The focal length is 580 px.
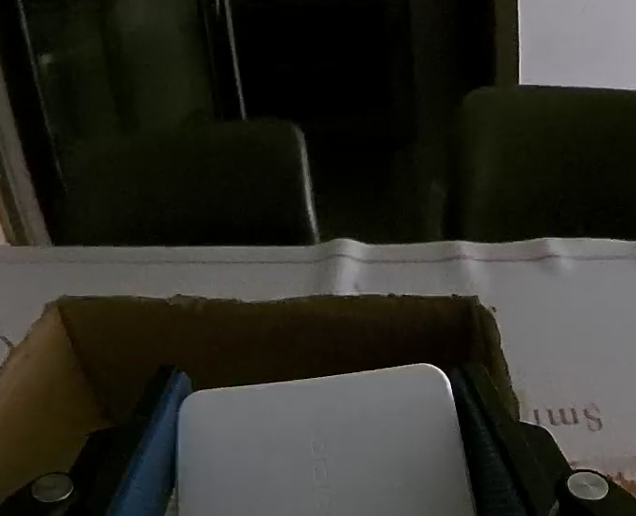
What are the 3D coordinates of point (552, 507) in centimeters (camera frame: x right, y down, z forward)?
(3.4, 3.6, 7.3)

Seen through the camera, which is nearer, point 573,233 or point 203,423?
point 203,423

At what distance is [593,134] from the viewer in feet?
2.272

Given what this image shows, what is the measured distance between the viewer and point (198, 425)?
10.4cm

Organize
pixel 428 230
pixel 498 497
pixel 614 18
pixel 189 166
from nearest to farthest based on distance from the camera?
pixel 498 497 < pixel 189 166 < pixel 614 18 < pixel 428 230

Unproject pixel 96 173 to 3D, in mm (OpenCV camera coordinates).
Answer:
(-293, -110, 718)

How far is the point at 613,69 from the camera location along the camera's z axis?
121.1cm

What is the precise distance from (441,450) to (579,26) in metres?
1.352

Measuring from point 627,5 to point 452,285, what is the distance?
104.6cm

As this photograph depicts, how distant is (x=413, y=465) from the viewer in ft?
0.317

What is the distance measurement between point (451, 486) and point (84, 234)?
2.361ft

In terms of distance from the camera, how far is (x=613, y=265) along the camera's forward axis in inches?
20.62

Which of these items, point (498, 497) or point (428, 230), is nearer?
point (498, 497)

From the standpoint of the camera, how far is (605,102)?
68.6 cm

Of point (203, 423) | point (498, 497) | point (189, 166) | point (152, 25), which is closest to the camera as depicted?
point (498, 497)

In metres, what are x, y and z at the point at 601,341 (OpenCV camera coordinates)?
(0.236, 0.072, 0.437)

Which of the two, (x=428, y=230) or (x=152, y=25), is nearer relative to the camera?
(x=152, y=25)

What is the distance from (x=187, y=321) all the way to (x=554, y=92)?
621 millimetres

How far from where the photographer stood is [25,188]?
5.585ft

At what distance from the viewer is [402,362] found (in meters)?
0.284

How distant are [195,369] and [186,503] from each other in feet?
0.701

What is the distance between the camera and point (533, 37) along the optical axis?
1203 millimetres

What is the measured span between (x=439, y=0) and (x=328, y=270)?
3.605 feet
